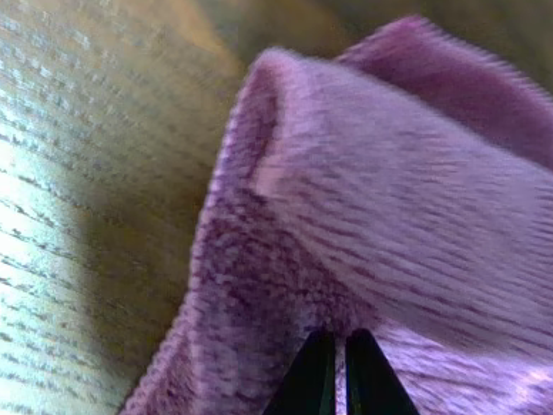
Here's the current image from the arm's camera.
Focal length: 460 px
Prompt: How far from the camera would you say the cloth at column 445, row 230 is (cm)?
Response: Around 8.5 cm.

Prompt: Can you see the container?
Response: No.

